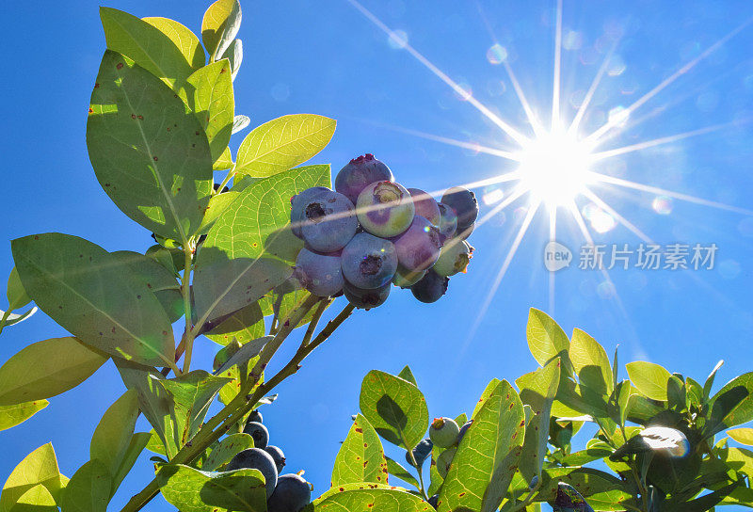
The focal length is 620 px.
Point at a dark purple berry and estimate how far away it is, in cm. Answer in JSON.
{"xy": [360, 176], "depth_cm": 15.4}
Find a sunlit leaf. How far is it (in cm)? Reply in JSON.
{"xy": [283, 144], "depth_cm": 18.6}
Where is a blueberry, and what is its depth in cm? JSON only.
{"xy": [328, 222], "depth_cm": 14.3}
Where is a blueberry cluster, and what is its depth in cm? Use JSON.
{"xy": [380, 235], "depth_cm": 14.8}
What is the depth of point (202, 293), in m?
0.150
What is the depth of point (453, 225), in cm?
16.6
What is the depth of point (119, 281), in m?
0.148
